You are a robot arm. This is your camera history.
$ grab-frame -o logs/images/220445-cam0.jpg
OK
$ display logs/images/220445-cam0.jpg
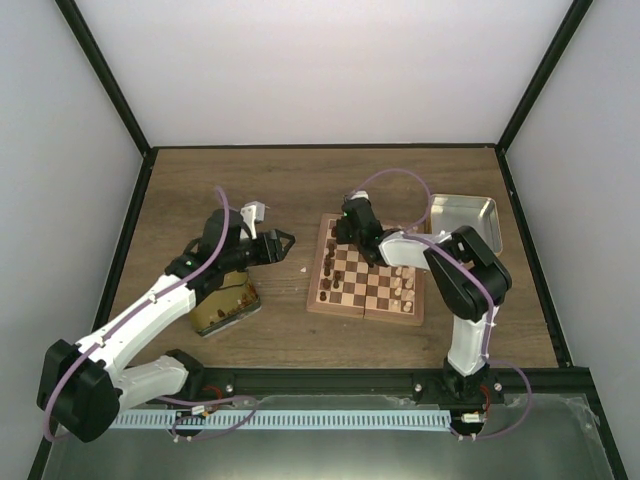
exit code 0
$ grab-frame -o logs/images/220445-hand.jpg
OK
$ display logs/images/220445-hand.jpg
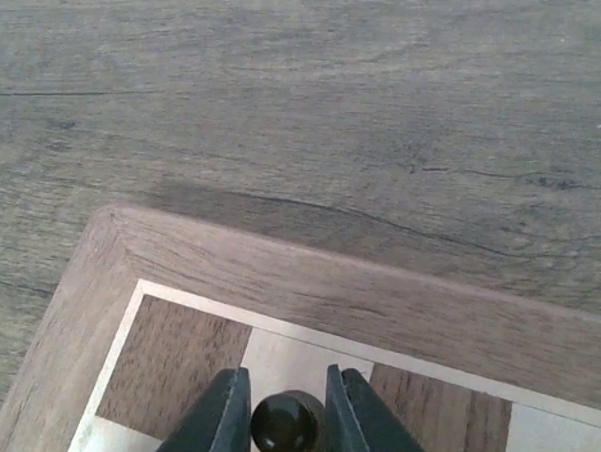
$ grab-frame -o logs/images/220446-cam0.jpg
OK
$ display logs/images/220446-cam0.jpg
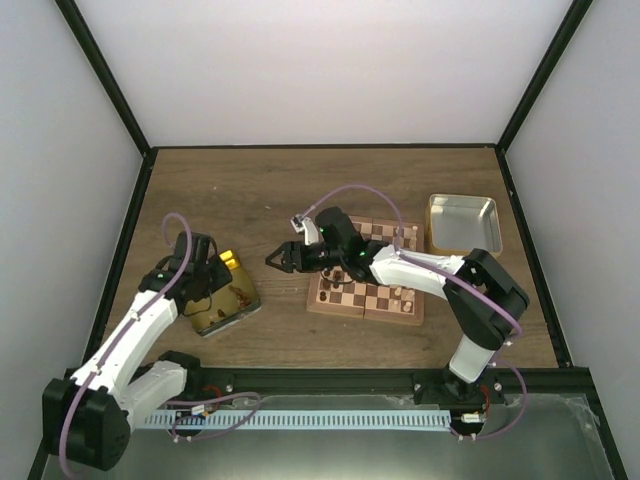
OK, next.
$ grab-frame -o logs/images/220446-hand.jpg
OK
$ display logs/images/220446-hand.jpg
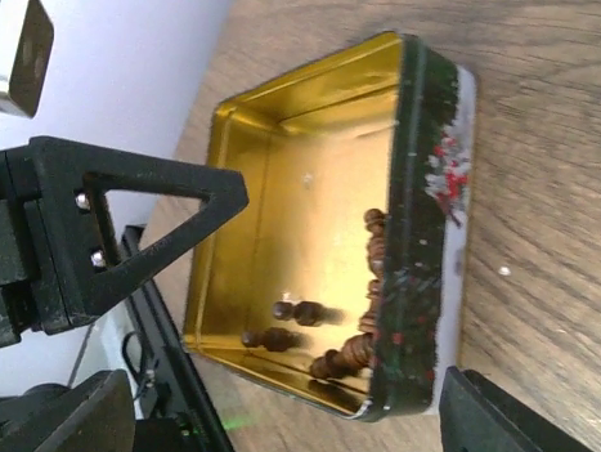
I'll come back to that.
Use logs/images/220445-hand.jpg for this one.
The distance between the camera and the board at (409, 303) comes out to 11.9 cm.
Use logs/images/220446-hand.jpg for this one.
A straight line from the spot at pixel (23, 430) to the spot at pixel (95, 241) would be 11.0 cm long.
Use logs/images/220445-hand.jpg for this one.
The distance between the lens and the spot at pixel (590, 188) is 15.1 cm.
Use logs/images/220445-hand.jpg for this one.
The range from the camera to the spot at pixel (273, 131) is 17.2 cm.
